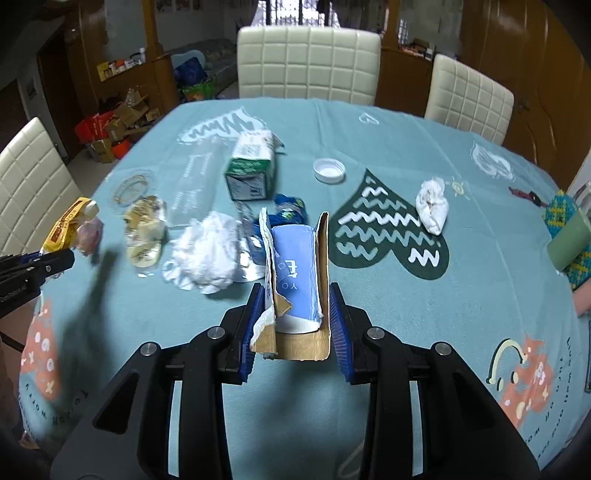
> distance from camera to pixel (259, 142)? Use cm. Round it.
Its depth is about 26 cm.
> Are the camera and pixel (376, 211) less than 11 cm apart? Return a boolean.
False
> Am I right that pixel (453, 186) is closer to the camera than pixel (144, 98), or not? Return a boolean.
True
> How far is pixel (422, 315) from me, looking through this camera? Use cm. Round it.
It's roughly 17 cm from the lens.
